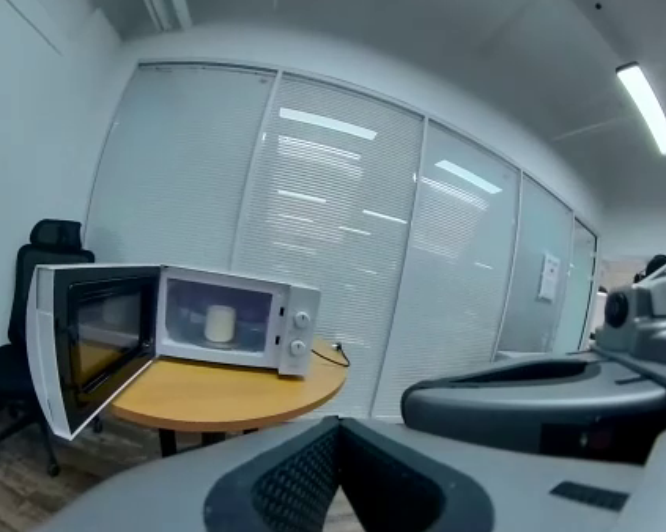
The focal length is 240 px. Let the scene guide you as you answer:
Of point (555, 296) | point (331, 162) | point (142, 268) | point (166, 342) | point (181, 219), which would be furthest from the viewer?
point (555, 296)

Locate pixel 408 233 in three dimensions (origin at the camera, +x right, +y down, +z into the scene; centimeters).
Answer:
(53.4, -23.6, 165.1)

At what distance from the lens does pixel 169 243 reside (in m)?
1.329

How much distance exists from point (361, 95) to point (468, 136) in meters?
0.973

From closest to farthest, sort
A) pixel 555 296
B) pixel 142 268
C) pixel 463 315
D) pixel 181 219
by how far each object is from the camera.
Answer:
pixel 142 268, pixel 181 219, pixel 463 315, pixel 555 296

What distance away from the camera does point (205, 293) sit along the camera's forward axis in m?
0.613

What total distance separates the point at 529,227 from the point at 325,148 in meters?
2.053

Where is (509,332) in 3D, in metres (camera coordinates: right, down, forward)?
(1.678, 0.595, 1.881)

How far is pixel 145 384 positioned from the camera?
1.294ft

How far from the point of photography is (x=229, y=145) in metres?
1.409

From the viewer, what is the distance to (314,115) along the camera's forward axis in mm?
1526

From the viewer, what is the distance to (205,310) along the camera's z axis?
624 millimetres

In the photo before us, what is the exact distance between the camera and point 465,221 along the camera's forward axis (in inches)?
69.54

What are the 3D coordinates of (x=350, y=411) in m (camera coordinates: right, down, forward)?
(0.126, 1.070, 1.546)

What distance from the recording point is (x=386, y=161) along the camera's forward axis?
1.629m

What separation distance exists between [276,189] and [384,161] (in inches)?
30.70

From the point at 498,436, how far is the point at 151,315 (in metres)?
0.682

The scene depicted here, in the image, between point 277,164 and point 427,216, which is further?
point 427,216

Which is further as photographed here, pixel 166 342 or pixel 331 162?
pixel 331 162

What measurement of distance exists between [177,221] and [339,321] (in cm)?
122.4

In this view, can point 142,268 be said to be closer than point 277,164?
Yes

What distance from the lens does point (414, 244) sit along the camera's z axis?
1.657 meters

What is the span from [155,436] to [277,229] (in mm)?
1431
